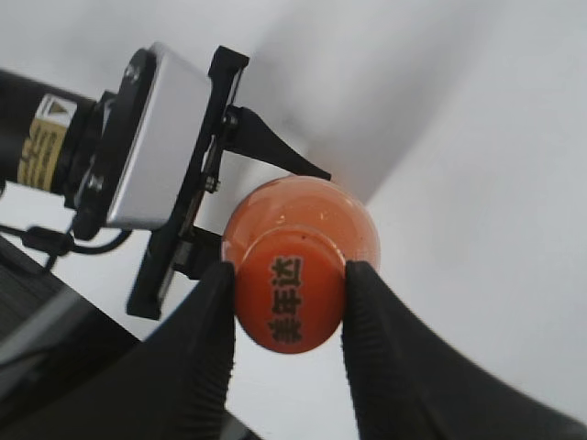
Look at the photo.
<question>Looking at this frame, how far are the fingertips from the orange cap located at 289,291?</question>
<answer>1.2 centimeters</answer>
